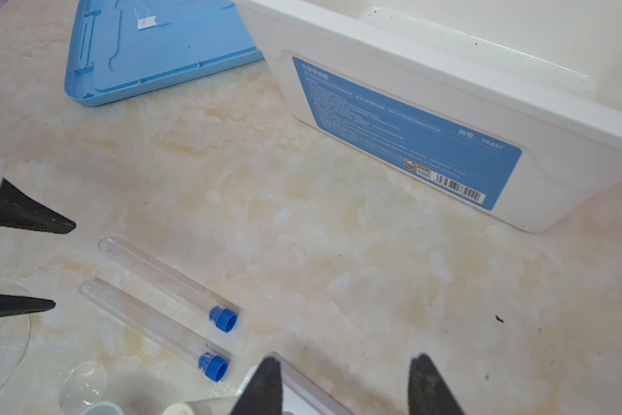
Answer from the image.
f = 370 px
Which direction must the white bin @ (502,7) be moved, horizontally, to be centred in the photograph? left
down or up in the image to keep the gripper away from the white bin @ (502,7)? down
